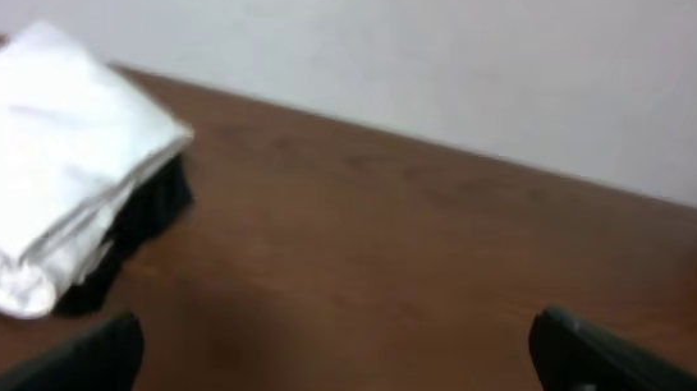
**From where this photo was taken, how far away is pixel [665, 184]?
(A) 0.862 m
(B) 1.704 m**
A

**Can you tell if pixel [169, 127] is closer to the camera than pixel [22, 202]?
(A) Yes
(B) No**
B

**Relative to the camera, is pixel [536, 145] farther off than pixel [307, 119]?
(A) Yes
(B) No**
A

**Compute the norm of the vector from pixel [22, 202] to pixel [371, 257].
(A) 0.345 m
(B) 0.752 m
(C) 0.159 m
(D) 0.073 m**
A

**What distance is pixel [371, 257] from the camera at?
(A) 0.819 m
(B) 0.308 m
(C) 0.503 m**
C

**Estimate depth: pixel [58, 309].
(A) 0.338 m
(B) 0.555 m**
A

